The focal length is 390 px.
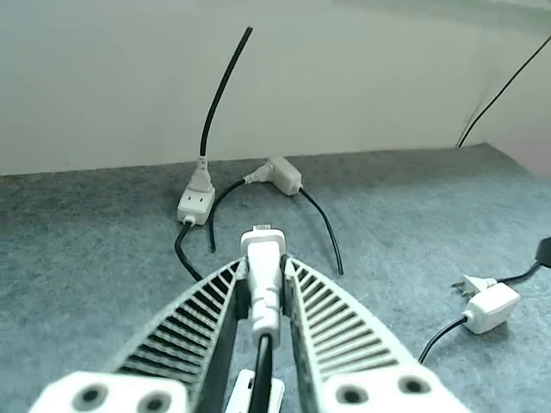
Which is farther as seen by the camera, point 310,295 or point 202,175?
point 202,175

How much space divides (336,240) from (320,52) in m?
0.240

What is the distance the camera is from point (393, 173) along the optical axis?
55.4 centimetres

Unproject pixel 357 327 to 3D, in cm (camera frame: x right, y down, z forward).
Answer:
(1.9, 2.8, 9.0)

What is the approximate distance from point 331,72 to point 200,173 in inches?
9.02

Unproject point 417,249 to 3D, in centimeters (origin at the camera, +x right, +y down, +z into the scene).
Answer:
(14.9, 4.5, 41.1)

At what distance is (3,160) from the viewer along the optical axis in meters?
0.394

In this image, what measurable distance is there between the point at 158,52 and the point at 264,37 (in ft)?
0.385

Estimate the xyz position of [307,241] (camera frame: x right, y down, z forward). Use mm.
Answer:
(32, 35, 392)

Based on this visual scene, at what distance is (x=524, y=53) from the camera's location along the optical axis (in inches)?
24.67

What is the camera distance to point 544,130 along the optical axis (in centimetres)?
76.7

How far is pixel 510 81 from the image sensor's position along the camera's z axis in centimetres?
65.0

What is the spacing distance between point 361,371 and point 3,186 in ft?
1.383

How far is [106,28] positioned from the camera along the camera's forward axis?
0.368 m

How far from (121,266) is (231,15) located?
27.5 centimetres

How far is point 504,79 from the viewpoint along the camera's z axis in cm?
64.2

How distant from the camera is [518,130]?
733mm

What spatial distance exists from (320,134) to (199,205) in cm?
24.0

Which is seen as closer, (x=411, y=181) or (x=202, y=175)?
(x=202, y=175)

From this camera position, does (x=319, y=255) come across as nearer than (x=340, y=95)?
Yes

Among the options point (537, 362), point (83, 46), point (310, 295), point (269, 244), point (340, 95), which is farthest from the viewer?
point (340, 95)

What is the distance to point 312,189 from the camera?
1.575 feet

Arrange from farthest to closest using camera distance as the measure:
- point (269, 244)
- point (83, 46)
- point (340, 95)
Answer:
1. point (340, 95)
2. point (83, 46)
3. point (269, 244)
